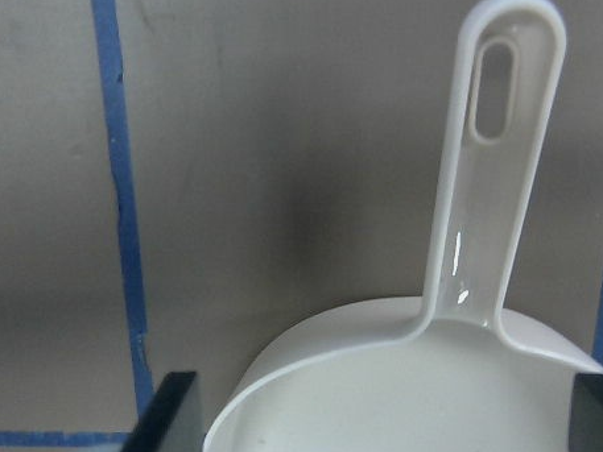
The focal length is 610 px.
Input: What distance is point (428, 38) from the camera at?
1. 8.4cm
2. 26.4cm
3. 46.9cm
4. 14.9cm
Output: 2. 26.4cm
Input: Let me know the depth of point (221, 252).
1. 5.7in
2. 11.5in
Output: 2. 11.5in
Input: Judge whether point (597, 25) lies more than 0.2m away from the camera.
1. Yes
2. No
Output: 1. Yes
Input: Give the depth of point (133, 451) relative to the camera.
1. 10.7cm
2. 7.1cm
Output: 1. 10.7cm
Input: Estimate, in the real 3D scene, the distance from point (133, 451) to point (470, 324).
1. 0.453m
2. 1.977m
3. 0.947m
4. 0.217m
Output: 4. 0.217m
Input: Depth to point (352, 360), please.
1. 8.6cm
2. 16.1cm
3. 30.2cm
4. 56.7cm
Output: 3. 30.2cm
